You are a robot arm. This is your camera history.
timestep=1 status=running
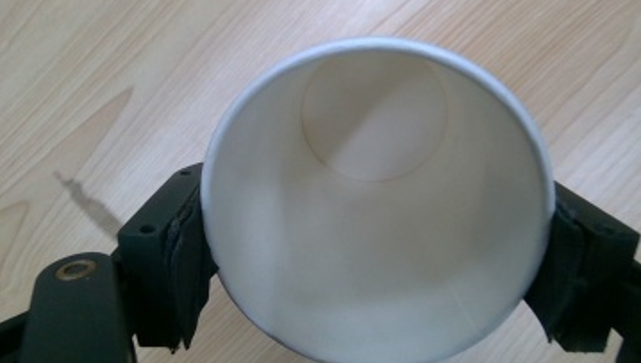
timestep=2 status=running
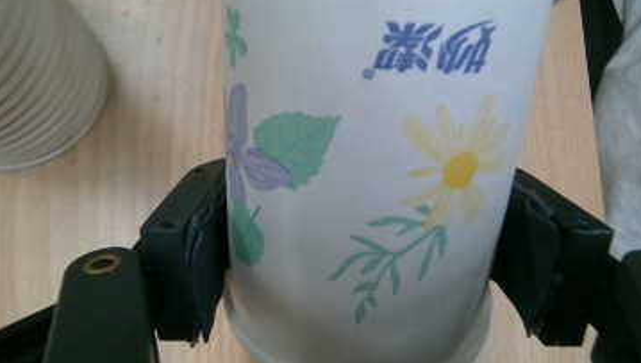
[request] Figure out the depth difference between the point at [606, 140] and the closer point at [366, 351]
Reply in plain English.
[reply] The point at [606, 140] is farther by 12.7 cm.
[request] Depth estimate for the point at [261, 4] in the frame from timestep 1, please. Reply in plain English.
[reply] Roughly 17.7 cm.
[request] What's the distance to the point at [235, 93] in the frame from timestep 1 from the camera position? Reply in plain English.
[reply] Depth: 17.8 cm.
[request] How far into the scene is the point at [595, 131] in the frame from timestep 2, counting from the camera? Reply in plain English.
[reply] The depth is 20.1 cm.
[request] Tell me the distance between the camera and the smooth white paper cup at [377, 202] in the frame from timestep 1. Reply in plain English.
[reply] 14.0 cm or so.
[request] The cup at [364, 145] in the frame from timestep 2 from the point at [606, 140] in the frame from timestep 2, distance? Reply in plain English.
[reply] It's about 20.0 cm.
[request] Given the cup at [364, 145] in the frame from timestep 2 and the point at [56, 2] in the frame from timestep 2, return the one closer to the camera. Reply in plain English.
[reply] the cup at [364, 145] in the frame from timestep 2
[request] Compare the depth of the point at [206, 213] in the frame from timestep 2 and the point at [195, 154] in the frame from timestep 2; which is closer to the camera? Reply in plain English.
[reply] The point at [206, 213] in the frame from timestep 2, it seems.
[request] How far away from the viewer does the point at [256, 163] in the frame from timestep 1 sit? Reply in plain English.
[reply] About 9.8 cm.
